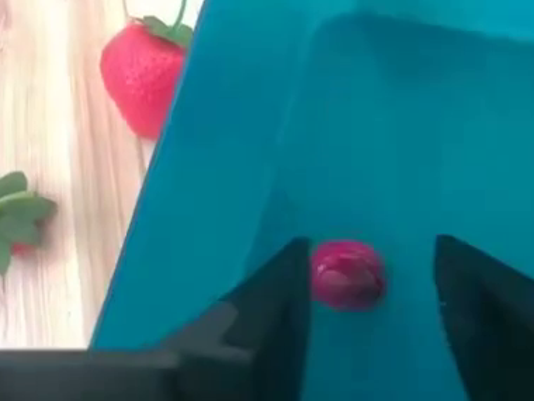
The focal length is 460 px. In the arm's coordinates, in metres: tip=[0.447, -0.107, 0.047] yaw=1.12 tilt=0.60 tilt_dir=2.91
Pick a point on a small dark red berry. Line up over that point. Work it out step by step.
Small dark red berry: pixel (347, 275)
Spot straight below the gripper: (380, 259)
Error right in the image ≈ -0.010 m
Error up in the image ≈ -0.005 m
Image right, in the arm's axes = (cos(yaw), sin(yaw)) = (cos(1.12), sin(1.12)) = (0.436, 0.900)
Image up, in the arm's axes = (-sin(yaw), cos(yaw)) = (-0.900, 0.436)
Move = error right * image right + error up * image up = -0.010 * (0.436, 0.900) + (-0.005) * (-0.900, 0.436) = (0.000, -0.011) m
Target = tip + move = (0.447, -0.107) + (0.000, -0.011) = (0.447, -0.118) m
Length of the move = sqrt(0.000^2 + (-0.011)^2) = 0.011 m
Lined up already (within 0.02 m)? 0.011 < 0.02, so yes
